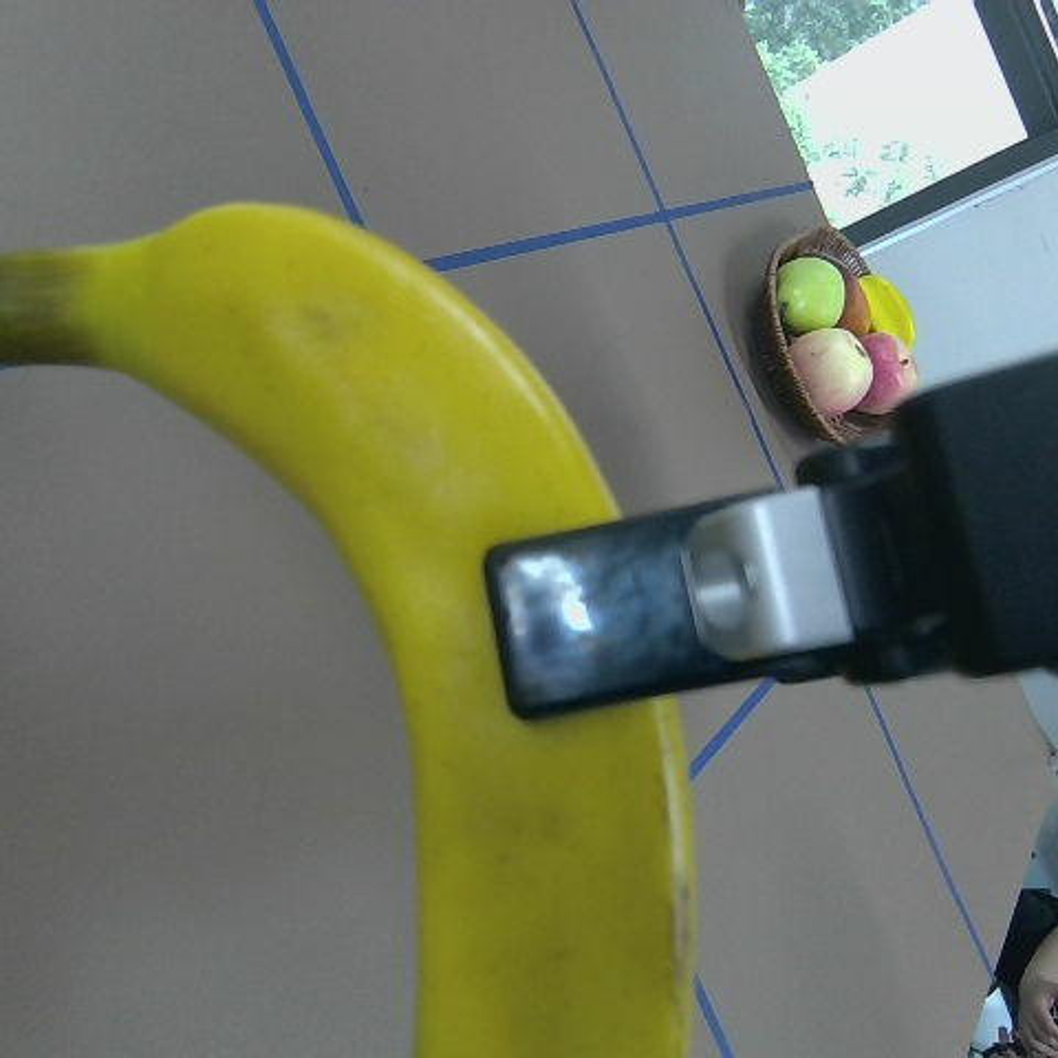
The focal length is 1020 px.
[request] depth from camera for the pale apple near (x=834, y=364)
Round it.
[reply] 95 cm
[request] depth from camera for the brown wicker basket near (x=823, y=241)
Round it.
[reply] 108 cm
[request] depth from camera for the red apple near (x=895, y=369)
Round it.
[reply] 102 cm
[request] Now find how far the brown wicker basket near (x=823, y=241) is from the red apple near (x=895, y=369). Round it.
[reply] 16 cm
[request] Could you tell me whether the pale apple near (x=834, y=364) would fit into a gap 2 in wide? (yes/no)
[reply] No
